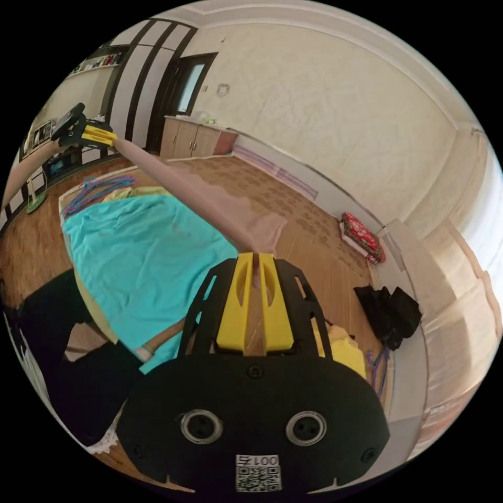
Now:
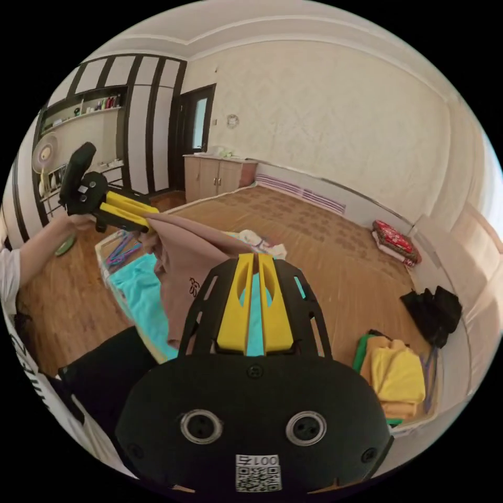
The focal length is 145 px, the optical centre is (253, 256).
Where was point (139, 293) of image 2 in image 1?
[82, 237]
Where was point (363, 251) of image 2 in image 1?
[324, 236]
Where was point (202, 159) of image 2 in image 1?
[182, 122]
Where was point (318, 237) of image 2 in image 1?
[278, 213]
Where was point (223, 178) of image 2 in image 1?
[199, 144]
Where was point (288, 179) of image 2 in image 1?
[266, 156]
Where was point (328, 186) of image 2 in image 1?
[304, 170]
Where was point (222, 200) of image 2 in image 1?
[190, 163]
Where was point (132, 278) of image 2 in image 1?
[80, 224]
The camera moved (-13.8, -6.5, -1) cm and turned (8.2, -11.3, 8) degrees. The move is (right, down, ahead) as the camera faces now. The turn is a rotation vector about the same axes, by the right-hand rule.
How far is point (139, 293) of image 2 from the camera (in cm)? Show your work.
In image 1: (82, 237)
Lens distortion: too large to triangulate
Estimated depth ≈ 41.4 cm
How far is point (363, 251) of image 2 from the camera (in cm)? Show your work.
In image 1: (324, 236)
Lens distortion: too large to triangulate
Estimated depth ≈ 103.5 cm
